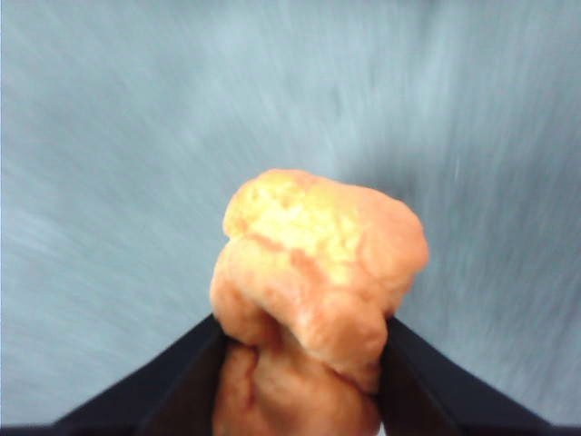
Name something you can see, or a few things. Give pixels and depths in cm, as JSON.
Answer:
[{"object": "bread", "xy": [318, 273], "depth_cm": 8.8}]

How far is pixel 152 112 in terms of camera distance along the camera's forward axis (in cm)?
21.5

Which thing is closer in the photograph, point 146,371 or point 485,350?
point 146,371

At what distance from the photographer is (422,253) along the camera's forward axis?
96mm

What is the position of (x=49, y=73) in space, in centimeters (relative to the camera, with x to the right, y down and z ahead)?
(-13.8, -8.0, 22.9)

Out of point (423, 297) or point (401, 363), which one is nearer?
point (401, 363)

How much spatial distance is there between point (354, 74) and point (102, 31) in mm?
142

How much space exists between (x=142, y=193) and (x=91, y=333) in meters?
0.072

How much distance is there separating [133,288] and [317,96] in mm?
129

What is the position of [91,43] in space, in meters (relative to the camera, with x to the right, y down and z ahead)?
(-0.114, -0.096, 0.228)

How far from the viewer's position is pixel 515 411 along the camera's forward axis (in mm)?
69

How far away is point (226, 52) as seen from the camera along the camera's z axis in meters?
0.213

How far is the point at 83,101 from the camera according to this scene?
222 mm

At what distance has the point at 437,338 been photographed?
0.173 meters

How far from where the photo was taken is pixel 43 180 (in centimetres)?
21.8

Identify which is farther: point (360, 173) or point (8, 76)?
point (8, 76)

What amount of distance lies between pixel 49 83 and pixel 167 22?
7.4cm

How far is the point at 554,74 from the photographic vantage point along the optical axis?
18.4cm
